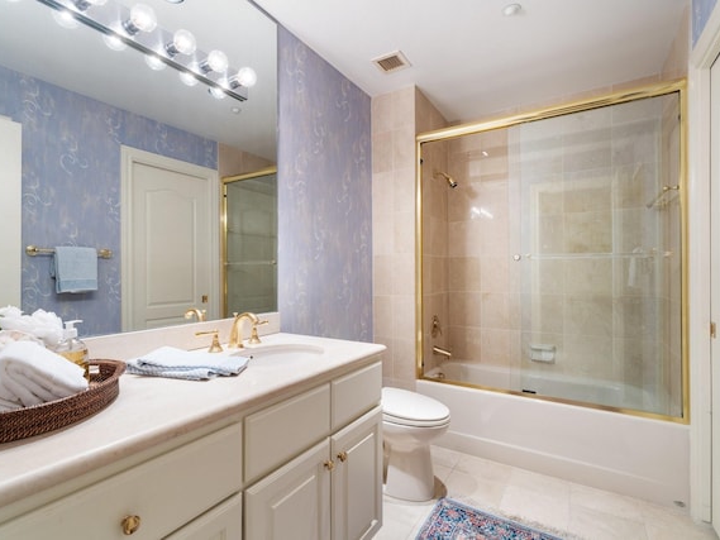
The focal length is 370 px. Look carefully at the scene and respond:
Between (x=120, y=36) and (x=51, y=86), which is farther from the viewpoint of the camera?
(x=120, y=36)

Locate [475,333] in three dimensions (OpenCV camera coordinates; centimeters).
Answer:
(91, 50, 294)

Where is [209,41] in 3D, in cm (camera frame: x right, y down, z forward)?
(-64, -97, 154)

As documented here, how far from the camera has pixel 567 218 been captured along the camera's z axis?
2.45 m

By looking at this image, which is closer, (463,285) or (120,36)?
(120,36)

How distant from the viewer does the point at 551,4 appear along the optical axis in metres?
1.76

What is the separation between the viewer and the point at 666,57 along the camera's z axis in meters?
2.22

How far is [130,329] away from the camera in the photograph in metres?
1.23

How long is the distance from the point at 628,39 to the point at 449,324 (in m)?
2.08

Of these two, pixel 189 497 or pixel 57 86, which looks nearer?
pixel 189 497

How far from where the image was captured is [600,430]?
6.29ft

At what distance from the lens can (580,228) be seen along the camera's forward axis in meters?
2.41

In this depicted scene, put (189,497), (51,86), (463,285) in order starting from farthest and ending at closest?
(463,285) → (51,86) → (189,497)

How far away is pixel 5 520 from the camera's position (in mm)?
507

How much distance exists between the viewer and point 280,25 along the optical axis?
6.02 feet

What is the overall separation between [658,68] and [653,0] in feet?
2.60

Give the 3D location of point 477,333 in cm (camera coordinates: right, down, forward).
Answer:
(93, 50, 293)

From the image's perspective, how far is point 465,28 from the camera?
1.92m

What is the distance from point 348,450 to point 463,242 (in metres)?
2.12

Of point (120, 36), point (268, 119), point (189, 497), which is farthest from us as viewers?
point (268, 119)

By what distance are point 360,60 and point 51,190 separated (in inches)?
68.7

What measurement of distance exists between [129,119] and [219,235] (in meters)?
0.52

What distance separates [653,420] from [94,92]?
2696 mm
